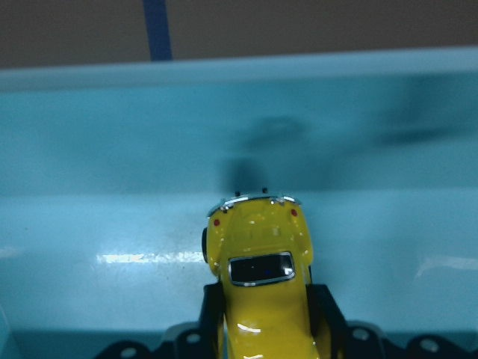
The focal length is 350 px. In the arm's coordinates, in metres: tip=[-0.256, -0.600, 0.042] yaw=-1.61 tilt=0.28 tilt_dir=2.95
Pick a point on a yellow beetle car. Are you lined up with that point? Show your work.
Yellow beetle car: at (258, 250)
Spot straight below the gripper: (266, 307)
Offset right in the image ≈ -0.004 m
Offset up in the image ≈ 0.033 m
Image right, in the arm's axes = (cos(yaw), sin(yaw)) = (cos(-1.61), sin(-1.61)) = (-0.039, -0.999)
Image up, in the arm's axes = (-sin(yaw), cos(yaw)) = (0.999, -0.039)
Move = offset right × image right + offset up × image up = -0.004 × (-0.039, -0.999) + 0.033 × (0.999, -0.039) = (0.033, 0.003) m
Goal = tip + move = (-0.256, -0.600) + (0.033, 0.003) = (-0.223, -0.597) m
Length of the move = √(0.033² + 0.003²) = 0.033 m
Lined up (within 0.02 m)? 0.033 ≥ 0.02, so no
